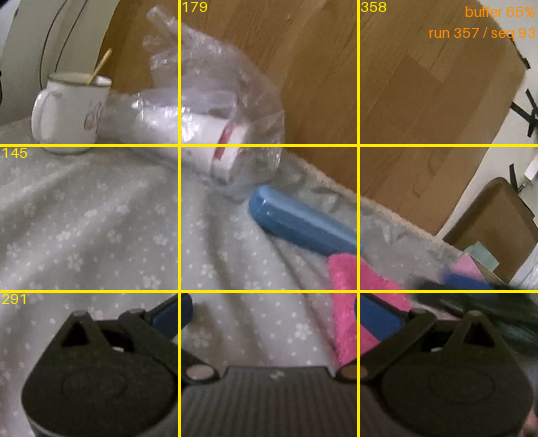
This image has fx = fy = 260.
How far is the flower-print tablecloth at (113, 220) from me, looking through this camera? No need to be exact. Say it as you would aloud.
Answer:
seventeen centimetres
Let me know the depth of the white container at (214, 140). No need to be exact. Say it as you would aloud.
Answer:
twenty-eight centimetres
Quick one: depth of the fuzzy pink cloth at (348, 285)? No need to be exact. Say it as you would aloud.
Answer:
twenty-one centimetres
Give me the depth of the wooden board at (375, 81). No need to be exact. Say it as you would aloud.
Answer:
thirty-three centimetres
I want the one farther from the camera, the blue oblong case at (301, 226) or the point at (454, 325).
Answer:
the blue oblong case at (301, 226)
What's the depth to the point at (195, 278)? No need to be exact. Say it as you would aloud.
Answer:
sixteen centimetres
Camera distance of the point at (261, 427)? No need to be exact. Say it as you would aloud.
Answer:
four centimetres
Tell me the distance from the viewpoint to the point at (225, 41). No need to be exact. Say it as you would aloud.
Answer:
thirty-two centimetres
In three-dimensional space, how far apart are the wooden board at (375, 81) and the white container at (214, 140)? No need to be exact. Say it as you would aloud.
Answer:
twenty-six centimetres
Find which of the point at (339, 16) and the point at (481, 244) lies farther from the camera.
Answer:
the point at (481, 244)
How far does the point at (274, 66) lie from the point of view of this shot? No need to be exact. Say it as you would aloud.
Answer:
thirty-four centimetres
